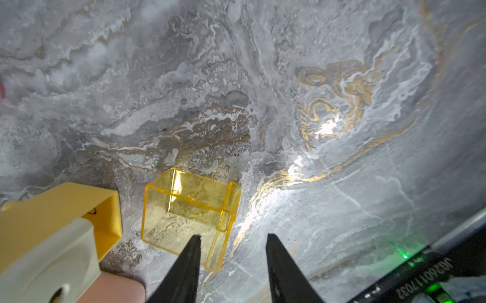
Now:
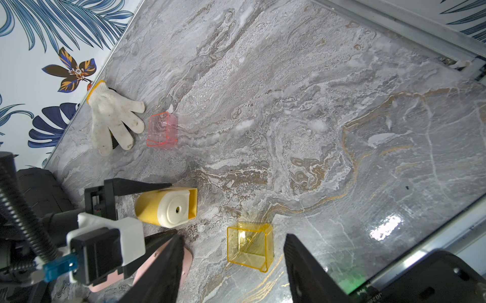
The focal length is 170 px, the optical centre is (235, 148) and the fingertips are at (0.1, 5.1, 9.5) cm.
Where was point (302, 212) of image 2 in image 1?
[326, 177]
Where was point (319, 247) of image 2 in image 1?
[355, 222]
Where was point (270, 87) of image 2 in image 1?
out of view
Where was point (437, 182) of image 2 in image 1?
out of view
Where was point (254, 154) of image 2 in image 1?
[208, 79]
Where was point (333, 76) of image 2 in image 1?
out of view
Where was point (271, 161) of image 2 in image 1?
[251, 90]
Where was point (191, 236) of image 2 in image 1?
[129, 259]
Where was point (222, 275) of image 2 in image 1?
[202, 293]
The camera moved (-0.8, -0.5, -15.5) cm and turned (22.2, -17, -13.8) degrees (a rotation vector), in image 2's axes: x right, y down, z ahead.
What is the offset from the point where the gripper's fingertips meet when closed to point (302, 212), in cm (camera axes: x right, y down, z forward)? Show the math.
In image 1: (326, 177)
Lens distortion: small
Without the rotation = (326, 177) rotated by (-22.2, 17, 13.8) degrees = (414, 317)
Shift in x = 414 - 302 = 112 px
Pixels from centre = 414 - 235 = 179 px
Depth = (focal length * move right - pixels from centre * move ahead) / shift = (170 * (-0.8) - 179 * (-15.5)) / 112 = (-136 - (-2774.5)) / 112 = 2638.5 / 112 = 23.6 cm
Right of the camera ~ 9.3 cm
Down from the camera ~ 8.4 cm
Offset = (right, down, depth) - fingertips = (9.3, 8.4, 23.6) - (0.1, 5.1, 9.5) = (9.2, 3.3, 14.1) cm
Between the fingers? no
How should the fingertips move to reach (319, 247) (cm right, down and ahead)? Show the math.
In image 1: (355, 222)
Lens distortion: small
Without the rotation = (355, 222) rotated by (-22.2, 17, 13.8) degrees = (492, 455)
Shift in y = 455 - 247 = 208 px
Pixels from centre = 455 - 148 = 307 px
Depth = (focal length * move down - pixels from centre * move ahead) / shift = (170 * (-0.5) - 307 * (-15.5)) / 208 = (-85 - (-4758.5)) / 208 = 4673.5 / 208 = 22.5 cm
Right of the camera ~ 11.1 cm
Down from the camera ~ 12.3 cm
Offset = (right, down, depth) - fingertips = (11.1, 12.3, 22.5) - (0.1, 5.1, 9.5) = (11.0, 7.2, 13.0) cm
Between the fingers? no
